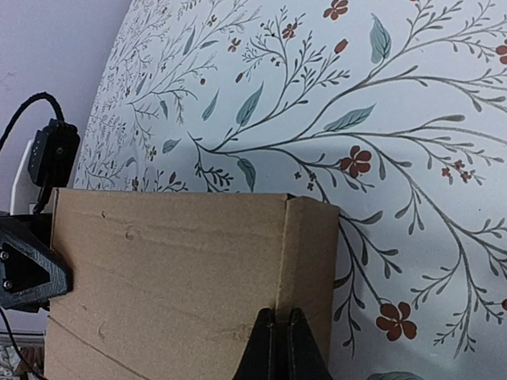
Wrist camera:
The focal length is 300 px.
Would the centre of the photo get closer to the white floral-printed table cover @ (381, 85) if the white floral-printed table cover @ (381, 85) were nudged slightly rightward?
no
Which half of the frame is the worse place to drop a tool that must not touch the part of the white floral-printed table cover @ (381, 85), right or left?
right
